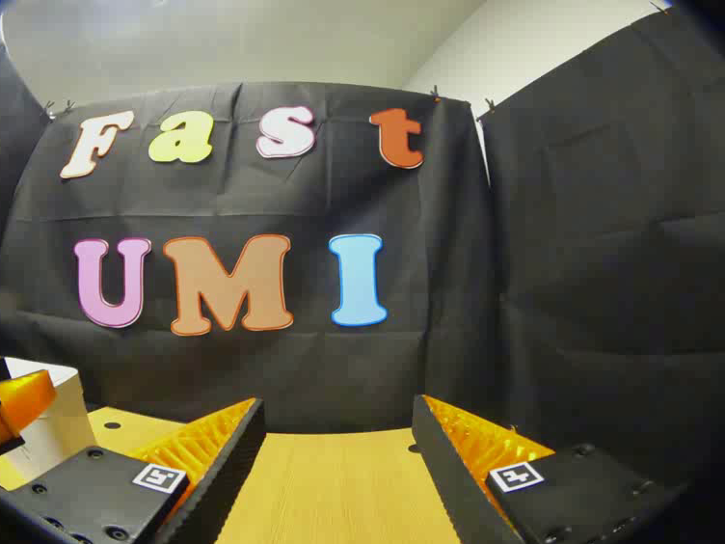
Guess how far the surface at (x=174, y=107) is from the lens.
About 36.7 in
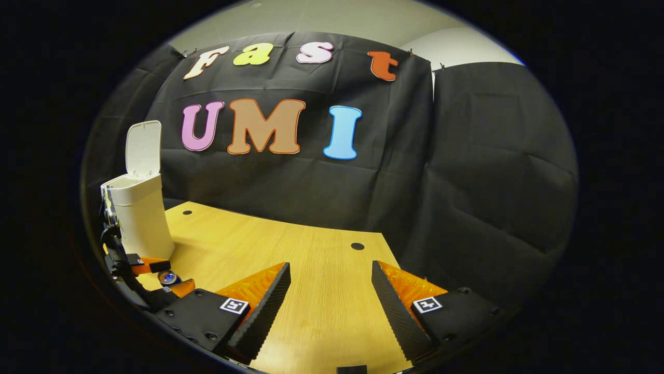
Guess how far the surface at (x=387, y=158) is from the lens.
About 30.5 in
